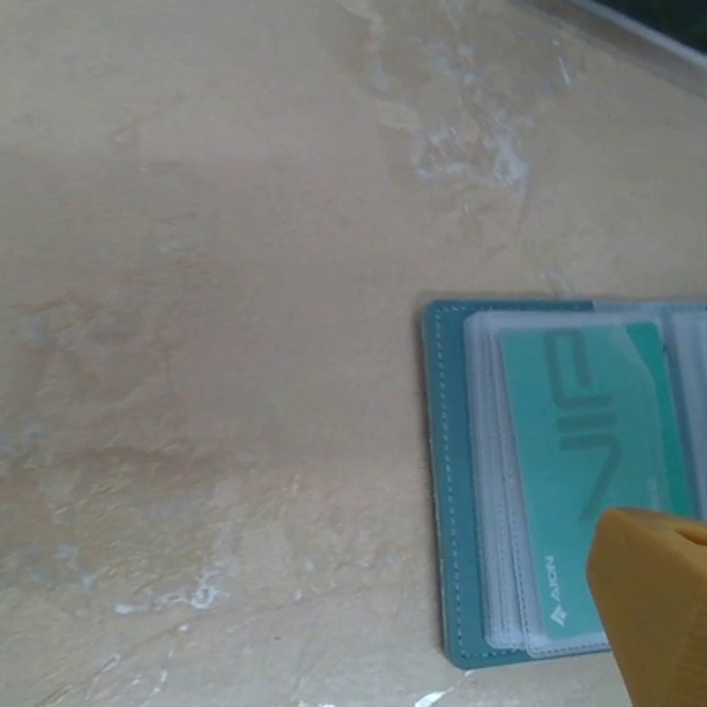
**To slide the teal credit card seen at column 595, row 447 to the nearest side edge of the photo, which way should it move, left or right?**
right

**Starting from the centre of the picture, which direction leads toward the teal credit card seen at column 595, row 447, left or right?**
right

**In a vertically flipped version of this photo, is the card holder seen at column 460, row 480 on the left or right?**
right

